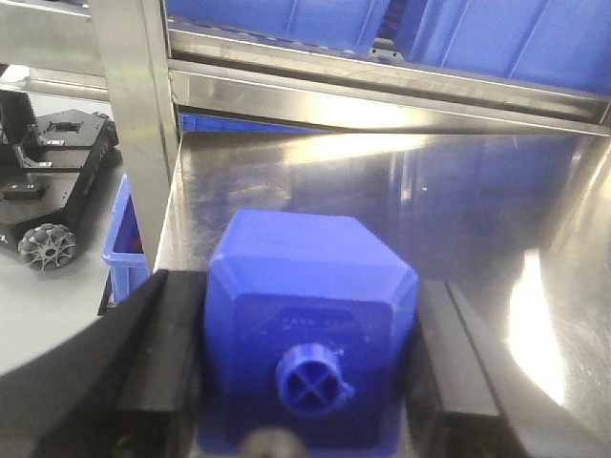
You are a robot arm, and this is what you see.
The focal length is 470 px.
**Which is farther away in this picture, the spot at x=566, y=109 or the spot at x=425, y=381? Answer in JSON.**
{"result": "spot at x=566, y=109"}

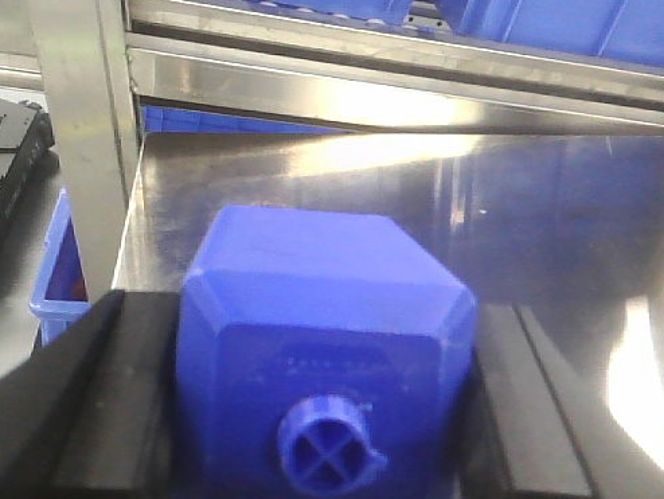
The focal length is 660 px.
**Which is farther away in this picture, the spot at x=200, y=470 or the spot at x=655, y=398? Answer in JSON.**
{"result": "spot at x=655, y=398"}

